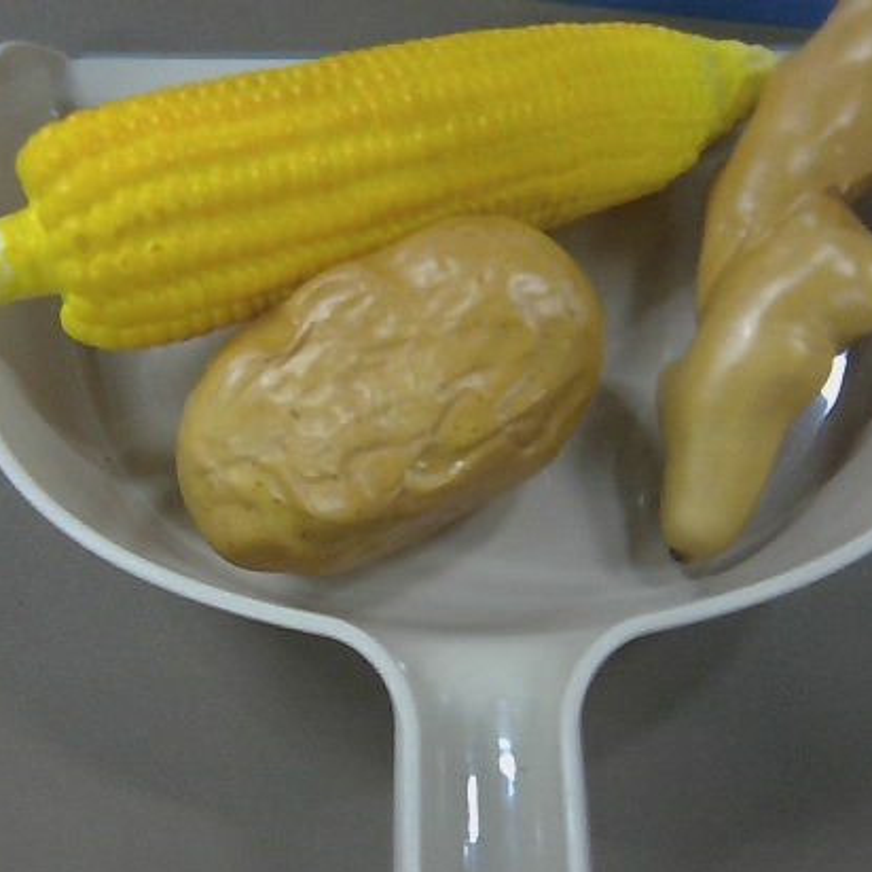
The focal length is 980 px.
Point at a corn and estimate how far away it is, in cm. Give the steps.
Position in the image: (189, 202)
Opposite edges: (297, 65), (345, 258)
Span in pixels = √((345 - 297)² + (258 - 65)²) = 199 px
True span ≈ 3.8 cm
Depth = focal length · true span / span in pixels = 980 · 3.8 / 199 = 18.7 cm
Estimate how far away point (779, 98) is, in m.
0.22
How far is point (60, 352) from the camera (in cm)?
22.4
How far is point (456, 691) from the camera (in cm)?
16.3
